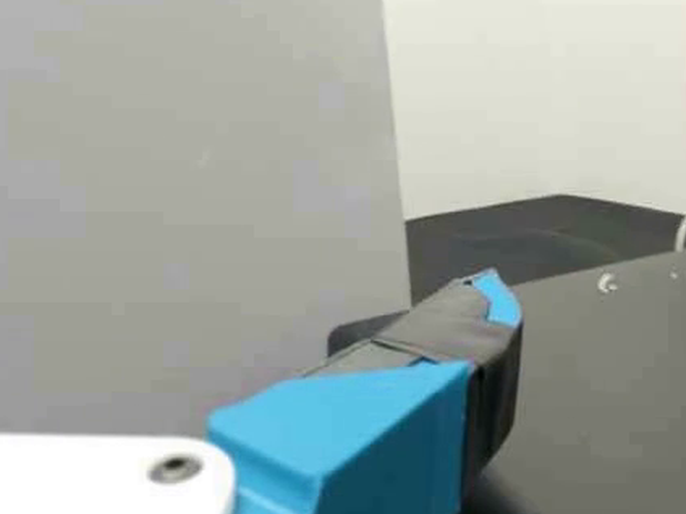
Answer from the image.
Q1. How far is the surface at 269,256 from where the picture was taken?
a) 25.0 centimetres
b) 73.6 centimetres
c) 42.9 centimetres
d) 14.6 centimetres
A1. c)

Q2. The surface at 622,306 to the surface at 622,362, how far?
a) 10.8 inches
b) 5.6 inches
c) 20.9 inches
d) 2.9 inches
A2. d)

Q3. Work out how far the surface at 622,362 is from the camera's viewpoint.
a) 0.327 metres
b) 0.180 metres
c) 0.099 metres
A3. a)

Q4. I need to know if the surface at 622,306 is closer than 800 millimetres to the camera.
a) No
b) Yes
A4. b)

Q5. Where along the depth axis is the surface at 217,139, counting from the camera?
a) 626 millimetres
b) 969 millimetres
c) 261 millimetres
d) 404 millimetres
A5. d)

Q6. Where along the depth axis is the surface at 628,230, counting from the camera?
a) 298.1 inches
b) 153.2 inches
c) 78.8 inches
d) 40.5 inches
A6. d)

